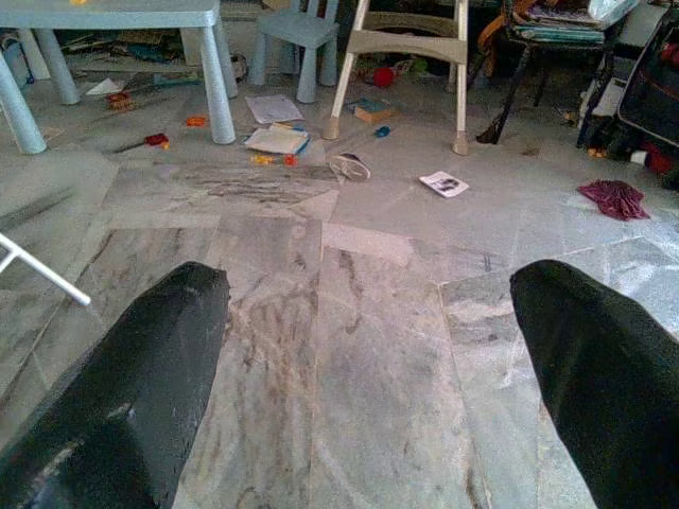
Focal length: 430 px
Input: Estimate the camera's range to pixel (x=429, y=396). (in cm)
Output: I'd say 89.3cm.
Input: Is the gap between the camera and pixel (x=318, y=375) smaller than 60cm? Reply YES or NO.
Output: NO
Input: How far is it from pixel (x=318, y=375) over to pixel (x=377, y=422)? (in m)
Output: Somewhere around 0.154m.
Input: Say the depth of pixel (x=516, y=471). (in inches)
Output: Its depth is about 31.1in.
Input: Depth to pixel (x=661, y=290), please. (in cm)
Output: Somewhere near 117.4cm.
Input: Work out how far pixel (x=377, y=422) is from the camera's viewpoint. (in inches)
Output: About 33.4in from the camera.
